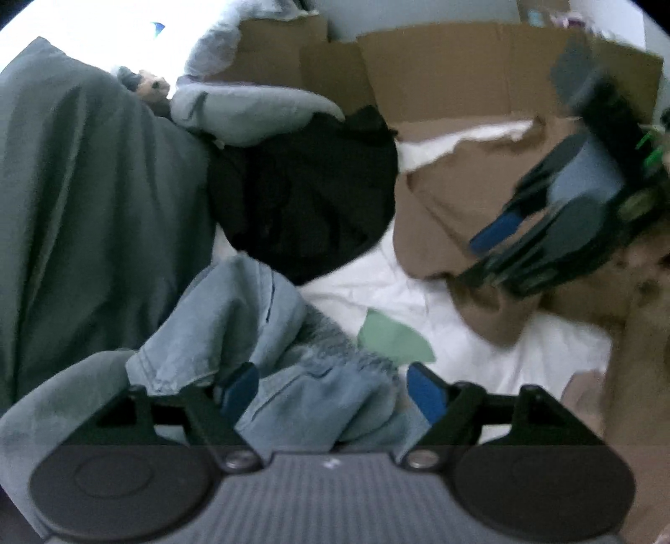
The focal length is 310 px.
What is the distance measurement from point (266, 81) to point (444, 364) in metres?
0.56

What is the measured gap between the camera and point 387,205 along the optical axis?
36.4 centimetres

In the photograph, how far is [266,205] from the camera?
0.35 m

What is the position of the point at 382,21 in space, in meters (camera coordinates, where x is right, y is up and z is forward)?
(0.096, 0.584, 0.493)

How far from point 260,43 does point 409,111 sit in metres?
0.35

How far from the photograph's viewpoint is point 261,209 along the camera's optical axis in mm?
353

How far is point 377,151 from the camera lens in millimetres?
393

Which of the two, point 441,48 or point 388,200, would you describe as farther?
point 441,48

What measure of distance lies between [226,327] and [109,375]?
110 mm

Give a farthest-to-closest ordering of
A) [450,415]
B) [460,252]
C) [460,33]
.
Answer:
[460,33], [460,252], [450,415]

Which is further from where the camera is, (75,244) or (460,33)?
(460,33)

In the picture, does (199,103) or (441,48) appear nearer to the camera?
(199,103)

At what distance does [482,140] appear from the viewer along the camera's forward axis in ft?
1.40

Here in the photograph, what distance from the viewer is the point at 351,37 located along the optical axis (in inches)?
21.22

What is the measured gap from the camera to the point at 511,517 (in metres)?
0.03

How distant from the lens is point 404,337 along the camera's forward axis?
27.1 centimetres

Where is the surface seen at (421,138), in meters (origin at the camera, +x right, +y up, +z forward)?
(0.157, 0.279, 0.529)

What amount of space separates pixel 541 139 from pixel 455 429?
0.55 metres

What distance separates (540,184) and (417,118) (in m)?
0.53

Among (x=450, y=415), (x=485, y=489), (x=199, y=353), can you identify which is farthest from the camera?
(x=199, y=353)

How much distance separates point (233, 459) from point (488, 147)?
20.42 inches

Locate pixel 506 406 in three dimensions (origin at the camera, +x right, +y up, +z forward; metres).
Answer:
(0.050, -0.036, 0.077)

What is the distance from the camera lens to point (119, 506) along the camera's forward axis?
0.03 metres
